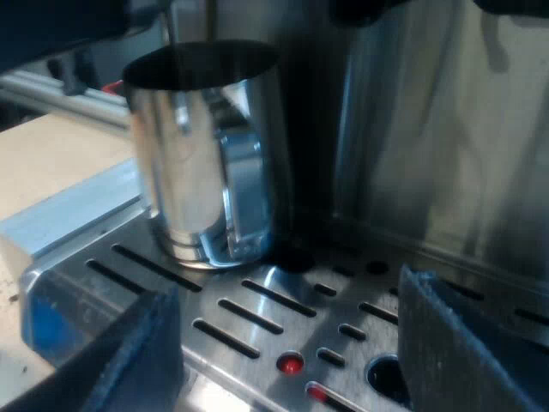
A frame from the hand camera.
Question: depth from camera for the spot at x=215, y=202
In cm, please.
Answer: Approximately 24.1 cm.

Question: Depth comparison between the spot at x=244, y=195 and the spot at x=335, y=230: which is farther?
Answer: The spot at x=335, y=230.

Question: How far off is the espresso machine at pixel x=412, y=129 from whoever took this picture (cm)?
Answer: Approximately 25.1 cm.

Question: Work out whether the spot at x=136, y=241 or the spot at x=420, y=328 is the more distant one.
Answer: The spot at x=136, y=241.

